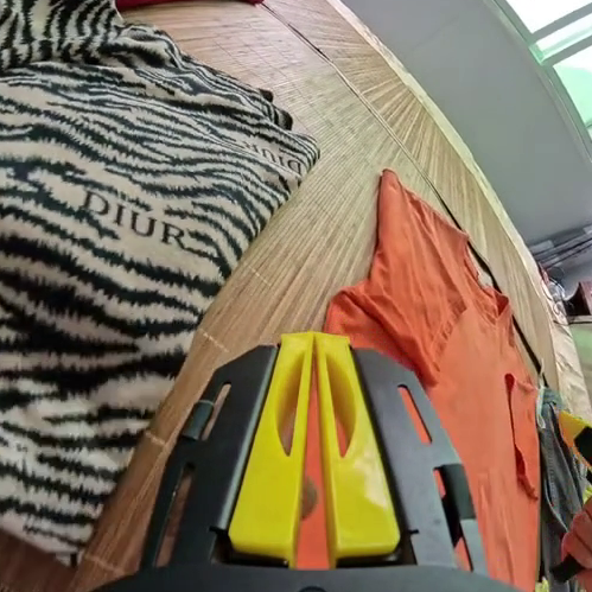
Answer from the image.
[request] Depth of point 335,266 from the viewer, in millimetres? Don't use digits.
[reply] three hundred twenty-four millimetres
[request] Tell me the distance from the viewpoint to point 511,122. (in millimetres) Don't use digits.
[reply] one thousand seven hundred forty-one millimetres
[request] the depth at point 38,472, in millimetres? Don't use digits.
[reply] ninety-nine millimetres
[request] How far from the camera would you say point 39,323 is, in millimetres? Don't use digits.
[reply] one hundred twenty-four millimetres
[request] Point 313,223 nearer to the lens than point 188,166?
[reply] no
[request] How far away from the viewer does point 53,519 sit, in millimetres? Don't use digits.
[reply] ninety-one millimetres
